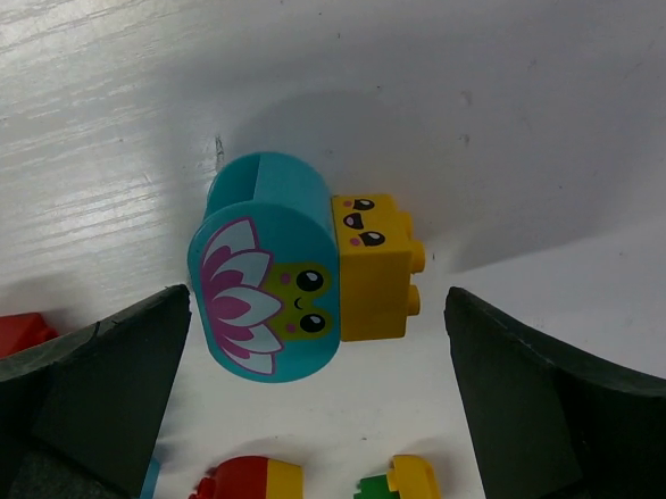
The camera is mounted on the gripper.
1. A box must be placed so both the lotus seen at (259, 277) and the yellow face-printed brick seen at (375, 262) are to its right in the image. Which one should it sit just beside, the lotus seen at (259, 277) or the yellow face-printed brick seen at (375, 262)?
The lotus.
2. If the lotus seen at (259, 277) were knocked directly away from the yellow face-printed brick seen at (375, 262), would it slide toward the left or right edge of the picture?
Left.
